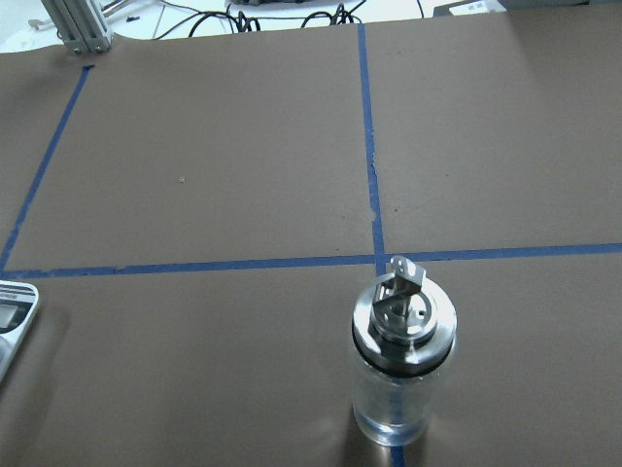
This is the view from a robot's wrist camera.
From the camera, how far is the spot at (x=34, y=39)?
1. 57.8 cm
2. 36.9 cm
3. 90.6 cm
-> 3. 90.6 cm
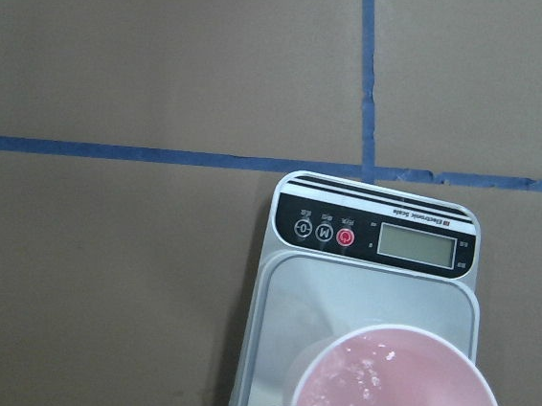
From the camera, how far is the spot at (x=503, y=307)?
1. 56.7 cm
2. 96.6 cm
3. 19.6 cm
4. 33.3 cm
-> 4. 33.3 cm
